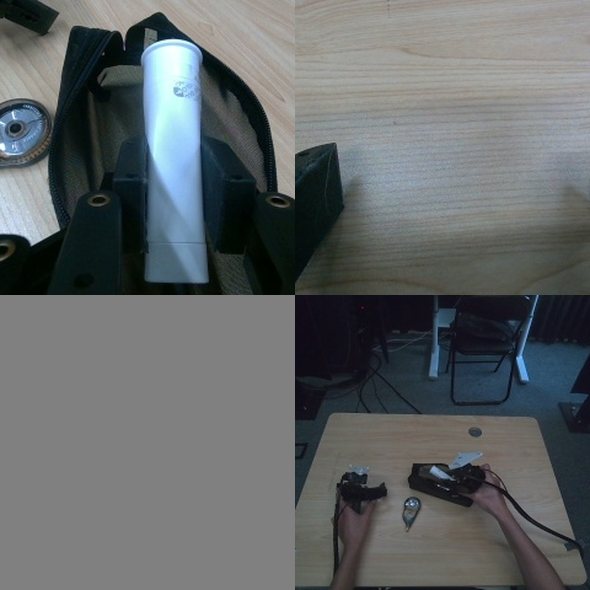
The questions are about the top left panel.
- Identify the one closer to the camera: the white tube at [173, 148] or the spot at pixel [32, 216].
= white tube at [173, 148]
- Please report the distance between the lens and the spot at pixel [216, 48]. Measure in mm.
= 247
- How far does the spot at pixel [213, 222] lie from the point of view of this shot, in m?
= 0.084
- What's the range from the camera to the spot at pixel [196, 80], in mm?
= 113
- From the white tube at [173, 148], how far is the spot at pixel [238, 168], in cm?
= 2.5
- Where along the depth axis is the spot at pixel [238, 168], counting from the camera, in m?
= 0.080
